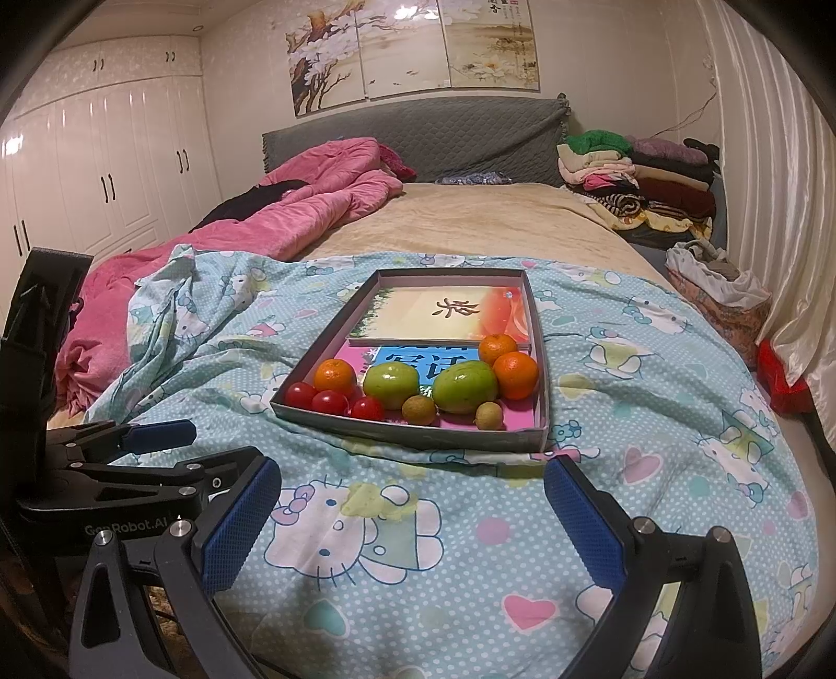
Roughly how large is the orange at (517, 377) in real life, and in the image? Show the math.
True size ~ 3.9 cm
Edge pixels: (511, 352), (523, 398)
Size in pixels = sqrt((523 - 511)**2 + (398 - 352)**2) = 48 px
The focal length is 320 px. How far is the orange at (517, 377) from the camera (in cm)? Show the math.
Distance = focal length * true size / size in pixels = 320 * 3.9 / 48 = 26.0 cm
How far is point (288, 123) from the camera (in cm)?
180.5
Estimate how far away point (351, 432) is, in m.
0.24
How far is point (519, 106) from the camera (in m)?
1.41
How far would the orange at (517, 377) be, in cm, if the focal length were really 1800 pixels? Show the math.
Distance = focal length * true size / size in pixels = 1800 * 3.9 / 48 = 146.2 cm
